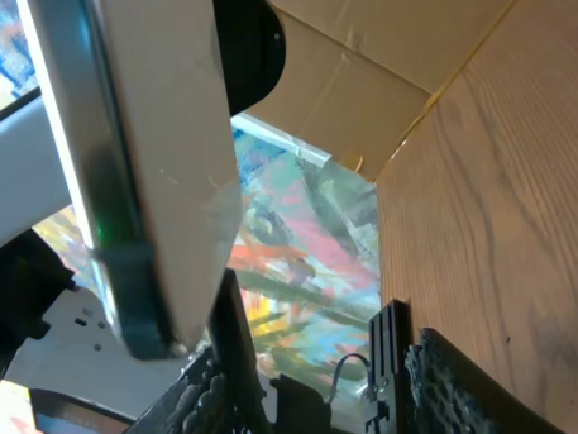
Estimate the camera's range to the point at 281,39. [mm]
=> Its depth is about 192 millimetres.
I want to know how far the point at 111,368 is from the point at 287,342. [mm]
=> Roughly 1076 millimetres in a straight line.
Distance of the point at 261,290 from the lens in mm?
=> About 1180 millimetres.
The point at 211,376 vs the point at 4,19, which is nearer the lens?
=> The point at 211,376 is closer to the camera.
